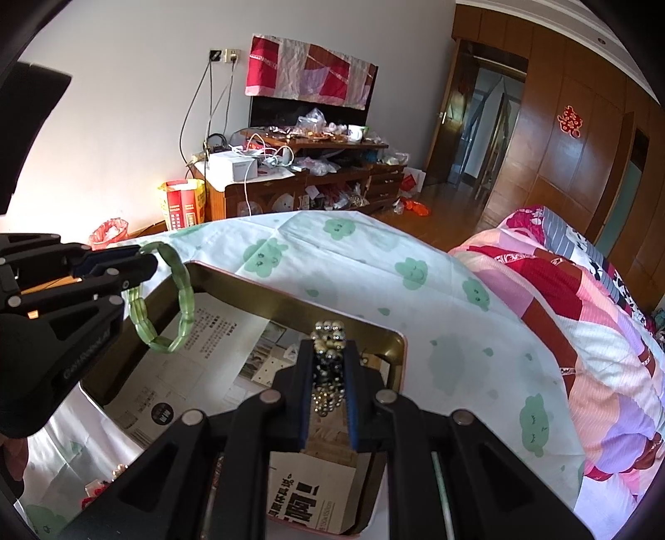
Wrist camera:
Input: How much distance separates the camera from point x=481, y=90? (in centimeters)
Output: ~250.4 centimeters
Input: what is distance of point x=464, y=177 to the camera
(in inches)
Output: ~151.0 inches
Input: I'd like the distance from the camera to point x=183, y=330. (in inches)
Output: ~5.6 inches
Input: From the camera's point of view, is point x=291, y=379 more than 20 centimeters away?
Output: no
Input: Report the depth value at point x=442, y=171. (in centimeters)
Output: ~304.6 centimeters
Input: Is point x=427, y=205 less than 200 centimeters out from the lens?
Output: no
